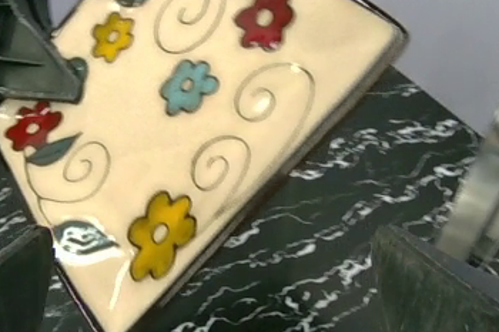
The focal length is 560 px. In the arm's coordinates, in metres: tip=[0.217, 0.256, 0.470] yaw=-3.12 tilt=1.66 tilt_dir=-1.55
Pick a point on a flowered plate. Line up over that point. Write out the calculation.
Flowered plate: at (223, 50)
Spot straight below the gripper: below the image
Error right in the image ≈ 0.006 m
Error up in the image ≈ 0.168 m
Image right, in the arm's axes = (cos(yaw), sin(yaw)) = (cos(-3.12), sin(-3.12)) = (-1.000, -0.022)
Image up, in the arm's axes = (-sin(yaw), cos(yaw)) = (0.022, -1.000)
Move = error right · image right + error up · image up = 0.006 · (-1.000, -0.022) + 0.168 · (0.022, -1.000) = (-0.002, -0.168) m
New position = tip + move = (0.217, 0.256) + (-0.002, -0.168) = (0.215, 0.088) m
Distance to move = √((-0.002)² + (-0.168)²) = 0.168 m
Lined up to begin with (within 0.02 m)? 0.168 ≥ 0.02, so no
